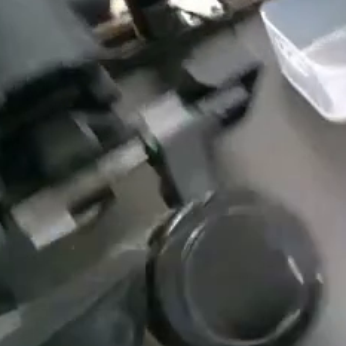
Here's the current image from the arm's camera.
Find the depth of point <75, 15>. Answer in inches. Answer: Estimated at 6.5 in.
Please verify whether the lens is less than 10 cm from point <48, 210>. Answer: No.
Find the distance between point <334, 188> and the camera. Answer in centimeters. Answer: I'd say 45.1 cm.
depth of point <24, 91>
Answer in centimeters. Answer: Roughly 16.6 cm.
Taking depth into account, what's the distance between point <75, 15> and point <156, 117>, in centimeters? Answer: The distance is about 5.8 cm.
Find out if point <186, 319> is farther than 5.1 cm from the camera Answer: Yes.
